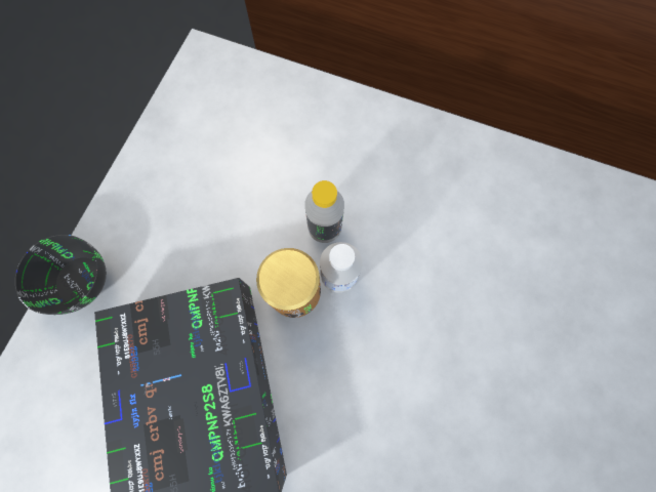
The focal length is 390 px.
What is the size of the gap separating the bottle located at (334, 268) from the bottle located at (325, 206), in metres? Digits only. 0.023
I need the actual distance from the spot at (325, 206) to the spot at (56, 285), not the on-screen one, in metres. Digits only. 0.404
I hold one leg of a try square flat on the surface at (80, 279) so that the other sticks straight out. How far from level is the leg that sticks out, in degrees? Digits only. 90
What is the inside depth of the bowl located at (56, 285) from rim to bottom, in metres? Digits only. 0.049
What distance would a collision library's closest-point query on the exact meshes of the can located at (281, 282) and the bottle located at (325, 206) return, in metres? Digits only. 0.045
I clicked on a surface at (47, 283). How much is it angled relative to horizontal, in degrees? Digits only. 53
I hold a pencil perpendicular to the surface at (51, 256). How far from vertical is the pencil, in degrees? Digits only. 64
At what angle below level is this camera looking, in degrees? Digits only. 75
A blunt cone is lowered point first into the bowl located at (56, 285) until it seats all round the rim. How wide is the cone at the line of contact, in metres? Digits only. 0.103
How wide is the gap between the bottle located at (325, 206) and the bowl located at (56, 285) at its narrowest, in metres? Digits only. 0.280
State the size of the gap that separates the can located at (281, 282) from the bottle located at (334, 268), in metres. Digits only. 0.005
